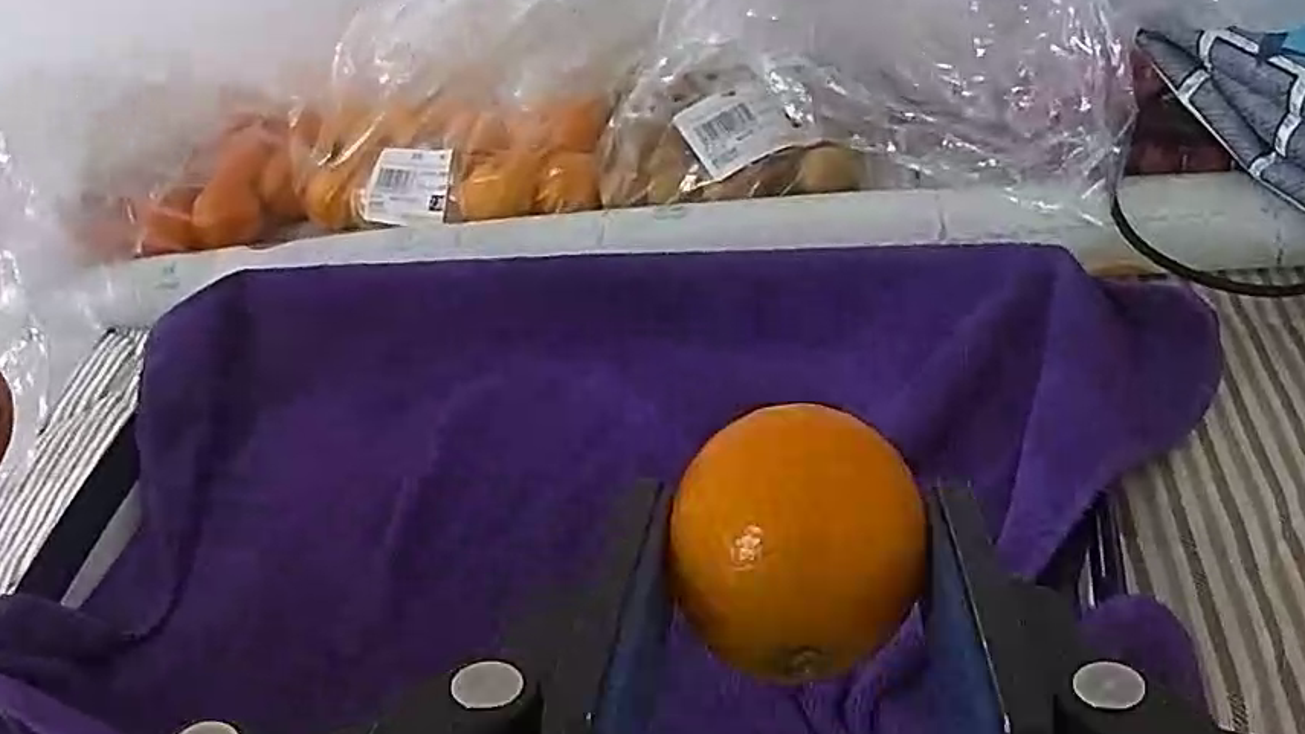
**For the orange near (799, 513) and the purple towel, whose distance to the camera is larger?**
The purple towel.

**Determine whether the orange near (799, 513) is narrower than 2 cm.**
No.

